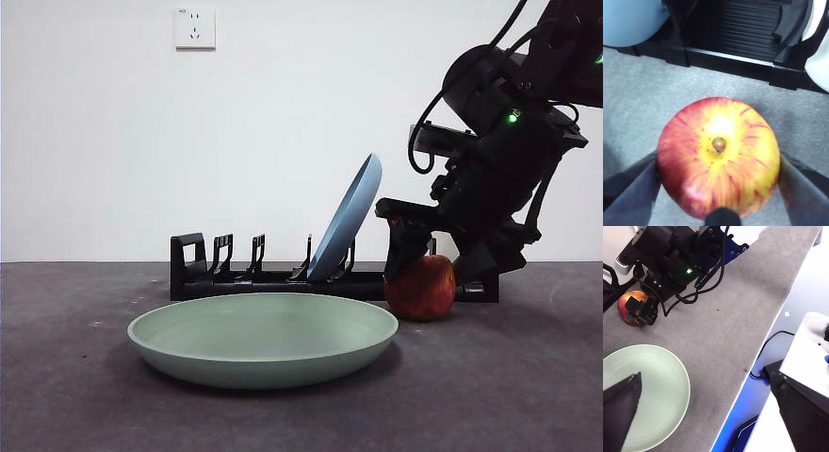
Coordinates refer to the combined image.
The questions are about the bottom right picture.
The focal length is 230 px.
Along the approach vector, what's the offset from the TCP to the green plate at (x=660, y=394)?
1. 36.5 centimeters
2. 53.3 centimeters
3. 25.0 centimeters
3. 25.0 centimeters
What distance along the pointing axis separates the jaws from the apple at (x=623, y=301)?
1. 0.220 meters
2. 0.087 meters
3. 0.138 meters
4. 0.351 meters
4. 0.351 meters
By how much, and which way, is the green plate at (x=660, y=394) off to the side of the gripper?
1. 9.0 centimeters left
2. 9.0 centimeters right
1. 9.0 centimeters left
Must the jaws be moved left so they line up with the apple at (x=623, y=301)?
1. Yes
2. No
1. Yes
